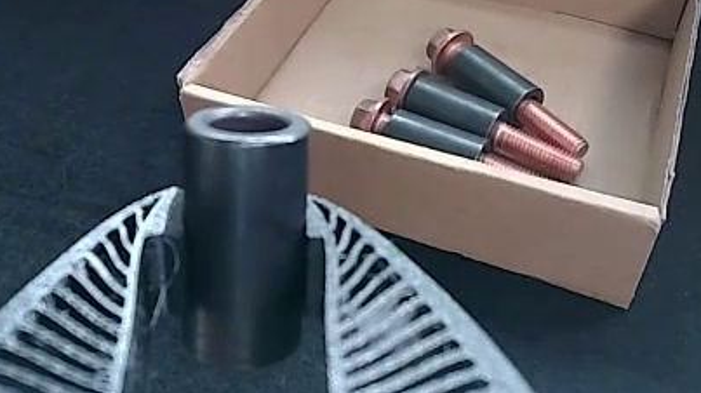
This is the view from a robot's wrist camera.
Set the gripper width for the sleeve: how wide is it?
0.7in
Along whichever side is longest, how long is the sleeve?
1.5in
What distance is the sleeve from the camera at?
4.5in
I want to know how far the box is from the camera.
9.8in
